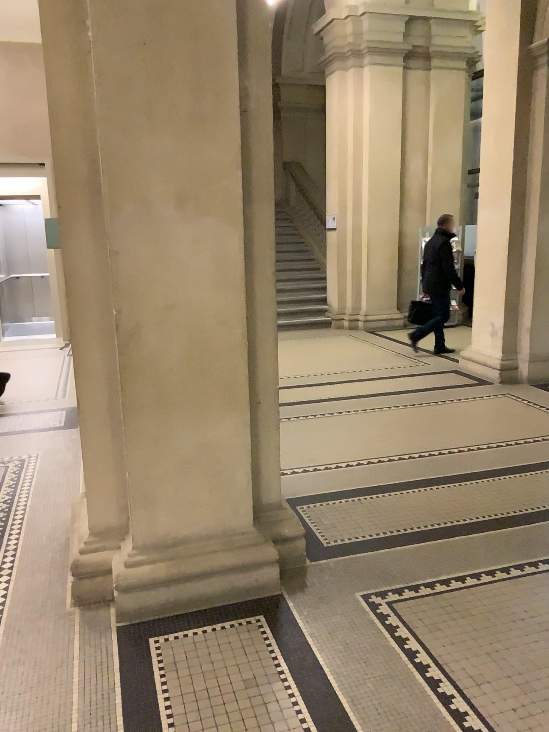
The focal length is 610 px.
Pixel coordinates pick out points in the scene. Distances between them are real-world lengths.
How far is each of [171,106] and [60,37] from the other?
48 cm

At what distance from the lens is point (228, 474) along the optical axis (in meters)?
2.68

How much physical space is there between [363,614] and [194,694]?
30.8 inches

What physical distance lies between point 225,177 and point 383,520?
2.02 m

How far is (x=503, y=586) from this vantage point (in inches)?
108

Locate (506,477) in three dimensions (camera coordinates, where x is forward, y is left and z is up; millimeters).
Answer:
(3922, -1501, -771)

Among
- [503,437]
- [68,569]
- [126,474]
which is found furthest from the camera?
[503,437]

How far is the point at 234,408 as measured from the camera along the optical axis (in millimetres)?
2641

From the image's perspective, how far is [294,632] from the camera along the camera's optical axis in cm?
244

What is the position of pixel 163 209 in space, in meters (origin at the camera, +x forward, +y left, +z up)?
(2.37, 0.43, 0.58)

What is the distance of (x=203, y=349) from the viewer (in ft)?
8.33

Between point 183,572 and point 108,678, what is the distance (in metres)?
0.51

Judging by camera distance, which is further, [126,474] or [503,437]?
[503,437]

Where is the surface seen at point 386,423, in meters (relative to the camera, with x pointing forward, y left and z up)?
(4.98, -0.92, -0.53)

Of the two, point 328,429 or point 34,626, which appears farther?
point 328,429

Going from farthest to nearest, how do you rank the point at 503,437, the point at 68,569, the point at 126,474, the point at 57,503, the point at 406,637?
the point at 503,437 > the point at 57,503 > the point at 68,569 > the point at 126,474 > the point at 406,637

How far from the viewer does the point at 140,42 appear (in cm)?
223

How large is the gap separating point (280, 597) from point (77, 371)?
1.32m

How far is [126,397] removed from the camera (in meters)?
2.52

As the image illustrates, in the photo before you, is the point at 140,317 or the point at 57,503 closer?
the point at 140,317

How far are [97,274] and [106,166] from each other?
0.41m

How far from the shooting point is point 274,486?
115 inches

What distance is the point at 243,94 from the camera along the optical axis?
8.40ft
